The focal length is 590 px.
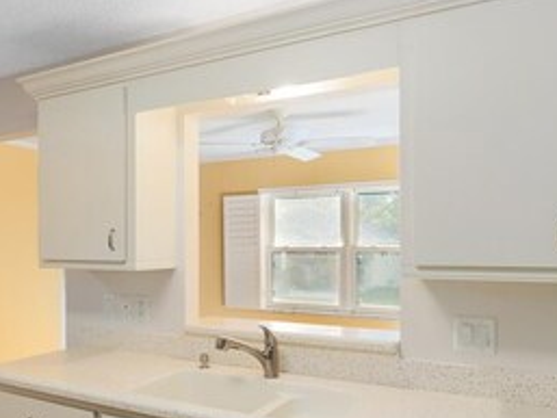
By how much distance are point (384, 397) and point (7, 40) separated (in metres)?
2.25

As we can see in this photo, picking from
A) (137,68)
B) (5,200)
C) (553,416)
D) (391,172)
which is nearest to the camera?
(553,416)

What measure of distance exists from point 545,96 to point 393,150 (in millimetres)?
4179

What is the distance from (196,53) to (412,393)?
4.86 feet

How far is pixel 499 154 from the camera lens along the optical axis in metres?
1.84

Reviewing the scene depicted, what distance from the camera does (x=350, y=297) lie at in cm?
600

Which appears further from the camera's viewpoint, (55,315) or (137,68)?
(55,315)

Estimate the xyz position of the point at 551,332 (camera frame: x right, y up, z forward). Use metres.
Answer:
(0.84, -0.40, 2.04)

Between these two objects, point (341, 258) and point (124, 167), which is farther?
point (341, 258)

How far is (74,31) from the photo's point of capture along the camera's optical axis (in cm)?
259

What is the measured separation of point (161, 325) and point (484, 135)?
1.60 meters

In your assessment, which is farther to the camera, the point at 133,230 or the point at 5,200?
the point at 5,200

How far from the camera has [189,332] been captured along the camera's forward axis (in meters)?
2.62

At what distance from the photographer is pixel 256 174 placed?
6.58 metres

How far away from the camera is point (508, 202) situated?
1.82 metres

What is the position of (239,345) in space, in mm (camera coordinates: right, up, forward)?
(-172, -548, 2324)

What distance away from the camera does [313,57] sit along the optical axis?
7.03 ft

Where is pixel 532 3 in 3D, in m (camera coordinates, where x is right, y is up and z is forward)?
(0.67, 0.56, 1.82)

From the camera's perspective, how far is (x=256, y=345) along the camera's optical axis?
2.42 meters

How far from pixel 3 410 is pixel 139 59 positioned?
154cm

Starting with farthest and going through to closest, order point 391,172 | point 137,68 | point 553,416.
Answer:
point 391,172 → point 137,68 → point 553,416

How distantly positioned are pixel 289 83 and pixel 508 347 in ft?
3.79

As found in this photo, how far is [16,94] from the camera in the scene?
3.19 metres
